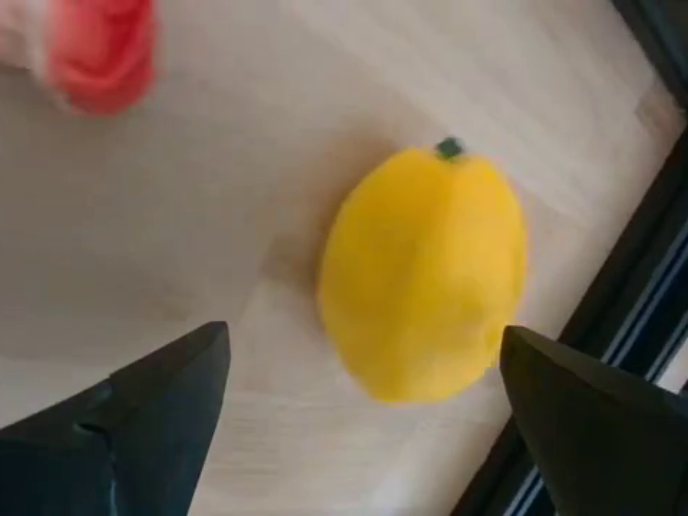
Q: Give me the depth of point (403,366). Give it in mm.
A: 116 millimeters
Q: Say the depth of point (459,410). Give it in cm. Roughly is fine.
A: 20 centimeters
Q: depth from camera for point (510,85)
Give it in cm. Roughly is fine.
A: 15 centimeters
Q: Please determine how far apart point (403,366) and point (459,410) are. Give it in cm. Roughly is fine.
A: 10 centimeters
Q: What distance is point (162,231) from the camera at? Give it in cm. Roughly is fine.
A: 11 centimeters
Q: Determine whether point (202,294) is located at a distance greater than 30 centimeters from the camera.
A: no
